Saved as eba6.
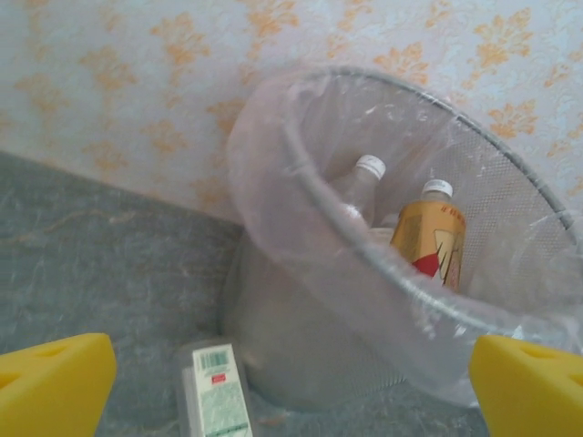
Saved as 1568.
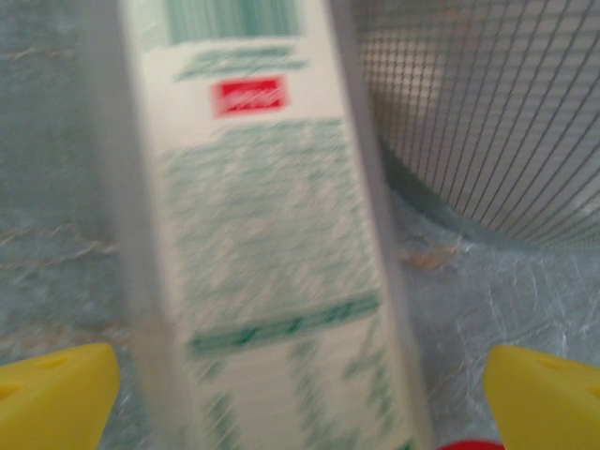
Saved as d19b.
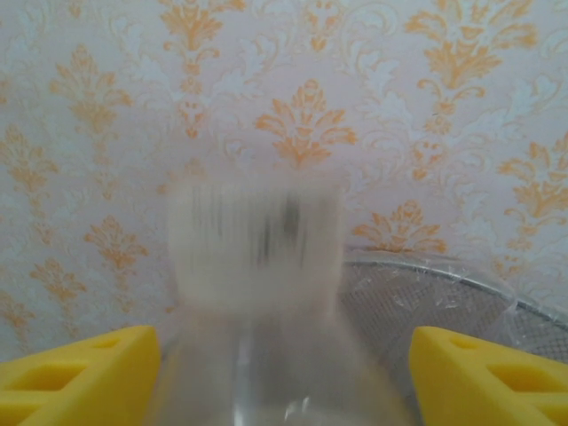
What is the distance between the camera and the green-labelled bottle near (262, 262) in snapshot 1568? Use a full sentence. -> From where the picture was taken, the green-labelled bottle near (262, 262) in snapshot 1568 is about 6.7 cm away.
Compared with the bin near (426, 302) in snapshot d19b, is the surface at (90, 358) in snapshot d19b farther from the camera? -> No
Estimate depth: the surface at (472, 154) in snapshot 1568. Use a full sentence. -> The z-distance from the camera to the surface at (472, 154) in snapshot 1568 is 11.1 cm.
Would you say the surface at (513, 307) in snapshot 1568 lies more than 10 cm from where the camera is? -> Yes
